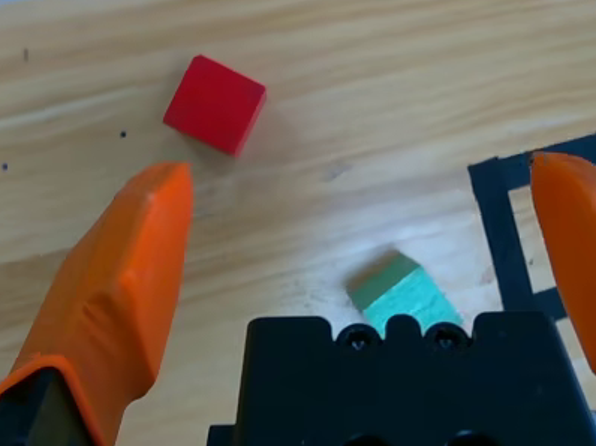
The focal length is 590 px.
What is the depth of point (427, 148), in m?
0.35
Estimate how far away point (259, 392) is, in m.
0.07
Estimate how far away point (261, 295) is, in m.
0.33
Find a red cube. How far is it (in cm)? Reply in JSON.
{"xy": [216, 104], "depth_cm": 29.7}
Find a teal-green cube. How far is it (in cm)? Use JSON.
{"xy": [399, 288], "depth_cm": 29.9}
